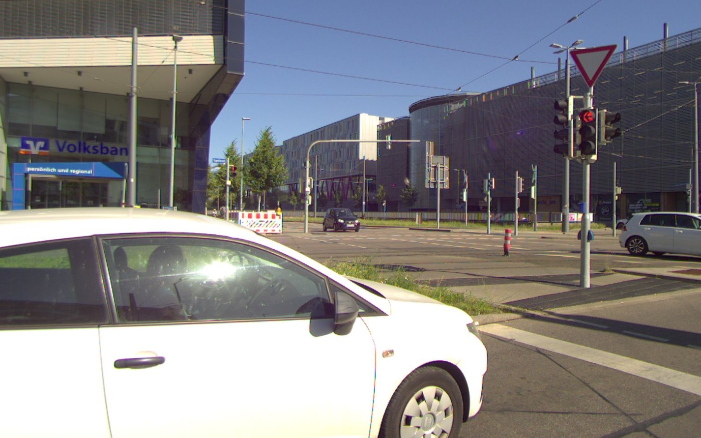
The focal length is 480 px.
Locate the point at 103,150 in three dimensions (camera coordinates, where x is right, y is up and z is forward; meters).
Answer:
(-15.95, 4.26, 31.16)

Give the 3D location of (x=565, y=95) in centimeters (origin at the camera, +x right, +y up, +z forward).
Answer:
(395, 220, 886)

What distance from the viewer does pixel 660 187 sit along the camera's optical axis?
61899 mm

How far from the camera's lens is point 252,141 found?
35395mm

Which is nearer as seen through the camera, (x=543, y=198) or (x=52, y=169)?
(x=52, y=169)

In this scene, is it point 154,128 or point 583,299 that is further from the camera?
point 154,128

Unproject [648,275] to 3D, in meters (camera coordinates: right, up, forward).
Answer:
(6.20, -1.12, 10.10)

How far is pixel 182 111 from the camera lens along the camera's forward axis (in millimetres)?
33642

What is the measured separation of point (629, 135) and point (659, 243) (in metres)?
58.4

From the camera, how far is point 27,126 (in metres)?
29.1

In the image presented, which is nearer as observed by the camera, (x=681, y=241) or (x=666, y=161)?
(x=681, y=241)

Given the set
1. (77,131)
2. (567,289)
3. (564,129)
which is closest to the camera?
(567,289)

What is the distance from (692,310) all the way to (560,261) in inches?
218

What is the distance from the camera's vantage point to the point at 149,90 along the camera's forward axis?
1220 inches

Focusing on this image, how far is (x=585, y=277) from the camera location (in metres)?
9.73

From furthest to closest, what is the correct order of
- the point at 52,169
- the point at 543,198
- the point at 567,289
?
the point at 543,198, the point at 52,169, the point at 567,289

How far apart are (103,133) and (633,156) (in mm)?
63447

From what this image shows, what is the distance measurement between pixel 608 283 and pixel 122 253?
8.93 meters

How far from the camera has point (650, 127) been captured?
62953 millimetres

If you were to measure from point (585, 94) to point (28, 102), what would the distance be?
31.7 m

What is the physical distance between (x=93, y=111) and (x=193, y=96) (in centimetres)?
629

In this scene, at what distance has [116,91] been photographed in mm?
31477

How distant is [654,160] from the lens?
205 feet
